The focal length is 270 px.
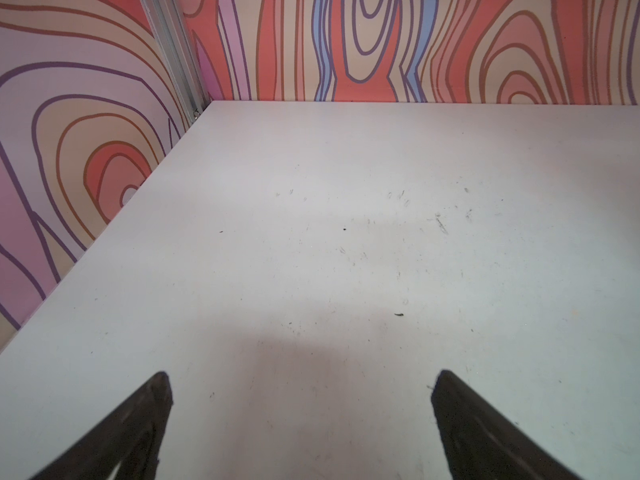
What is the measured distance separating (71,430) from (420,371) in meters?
0.207

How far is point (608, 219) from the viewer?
0.231 metres

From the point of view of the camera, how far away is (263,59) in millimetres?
390

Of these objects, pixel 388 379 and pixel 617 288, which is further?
pixel 617 288

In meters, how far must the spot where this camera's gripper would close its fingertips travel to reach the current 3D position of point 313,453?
0.072

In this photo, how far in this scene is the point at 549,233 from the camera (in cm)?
22.4

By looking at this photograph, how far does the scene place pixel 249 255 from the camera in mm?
221

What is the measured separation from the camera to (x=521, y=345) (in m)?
0.173

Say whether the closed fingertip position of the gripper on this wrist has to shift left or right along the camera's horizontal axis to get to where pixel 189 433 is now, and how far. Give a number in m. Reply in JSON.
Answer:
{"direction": "left", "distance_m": 0.066}

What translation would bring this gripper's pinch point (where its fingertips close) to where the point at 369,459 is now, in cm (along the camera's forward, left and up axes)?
(4.5, -3.2, -5.4)

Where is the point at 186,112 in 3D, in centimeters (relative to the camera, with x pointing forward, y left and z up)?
(42.6, 22.2, 19.8)

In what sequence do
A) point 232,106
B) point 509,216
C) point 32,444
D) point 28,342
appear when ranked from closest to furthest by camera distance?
point 32,444, point 28,342, point 509,216, point 232,106

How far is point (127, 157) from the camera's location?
33.3cm

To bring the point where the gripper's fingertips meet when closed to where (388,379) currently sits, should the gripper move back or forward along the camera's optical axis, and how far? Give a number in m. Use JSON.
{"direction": "forward", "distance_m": 0.067}

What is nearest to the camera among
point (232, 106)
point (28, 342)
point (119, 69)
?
point (28, 342)

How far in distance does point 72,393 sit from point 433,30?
0.484m

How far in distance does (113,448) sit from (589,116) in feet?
1.576

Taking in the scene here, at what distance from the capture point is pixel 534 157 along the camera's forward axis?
0.284 metres

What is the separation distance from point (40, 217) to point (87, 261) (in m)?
0.083

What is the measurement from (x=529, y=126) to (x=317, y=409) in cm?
36.0

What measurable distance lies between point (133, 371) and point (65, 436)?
42 mm

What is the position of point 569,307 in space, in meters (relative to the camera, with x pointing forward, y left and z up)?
(0.187, -0.161, -0.041)

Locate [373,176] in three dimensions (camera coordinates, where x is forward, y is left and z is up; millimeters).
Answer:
(277, -54, 61)

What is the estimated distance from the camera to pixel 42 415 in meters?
0.153

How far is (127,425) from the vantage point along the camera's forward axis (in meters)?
0.072

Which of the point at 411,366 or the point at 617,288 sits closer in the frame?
the point at 411,366

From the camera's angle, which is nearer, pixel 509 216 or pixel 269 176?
pixel 509 216
